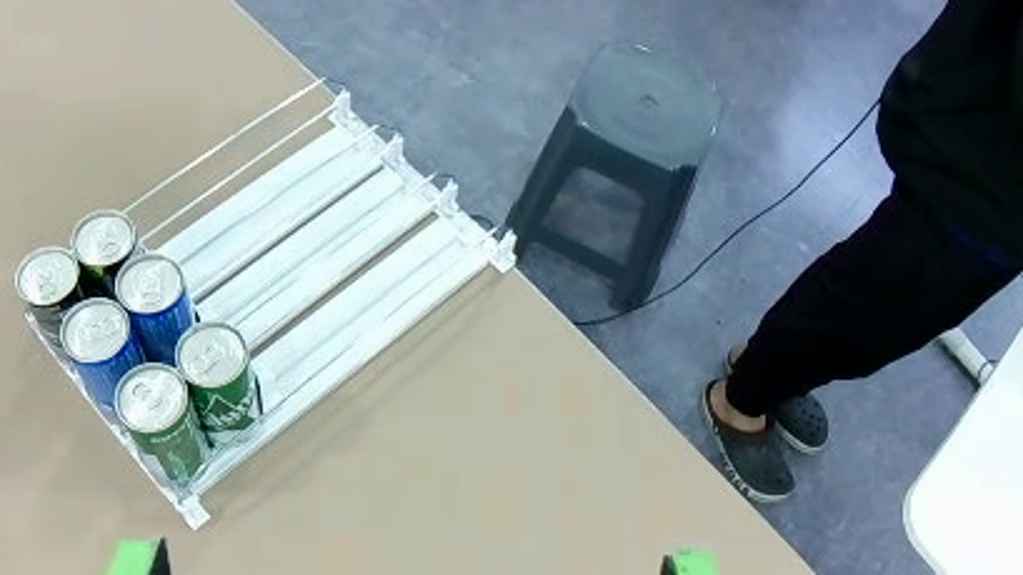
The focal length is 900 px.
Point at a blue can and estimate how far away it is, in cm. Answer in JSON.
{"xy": [96, 333], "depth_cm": 62.2}
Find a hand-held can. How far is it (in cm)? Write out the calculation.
Location: (153, 396)
Edges: (135, 439), (191, 411)
Span in pixels = √((191 - 135)² + (439 - 411)²) = 63 px
Actual span ≈ 4.4 cm
Depth = focal length × actual span / span in pixels = 900 × 4.4 / 63 = 62.9 cm
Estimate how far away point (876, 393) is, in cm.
183.5
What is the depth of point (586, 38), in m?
2.195
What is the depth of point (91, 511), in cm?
70.5
